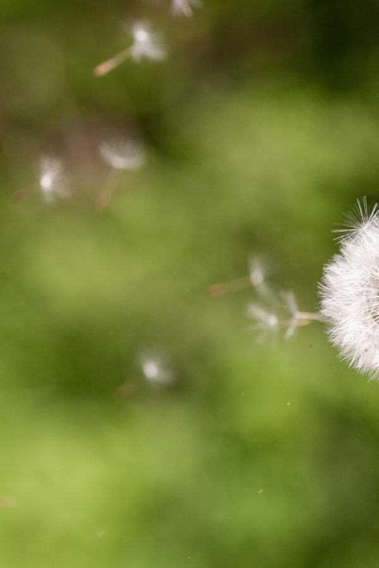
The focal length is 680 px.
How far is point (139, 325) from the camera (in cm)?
11.2
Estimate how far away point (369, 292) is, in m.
0.101
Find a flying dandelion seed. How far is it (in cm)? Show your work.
Pixel: (137, 49)
Edge pixels: (93, 73), (161, 35)
Span in pixels = sqrt((161 - 93)^2 + (73 - 35)^2) = 78 px
Physical span: about 1.3 cm
Depth = focal length * physical span / span in pixels = 680 * 1.3 / 78 = 11.3 cm
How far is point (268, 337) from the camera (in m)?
0.112
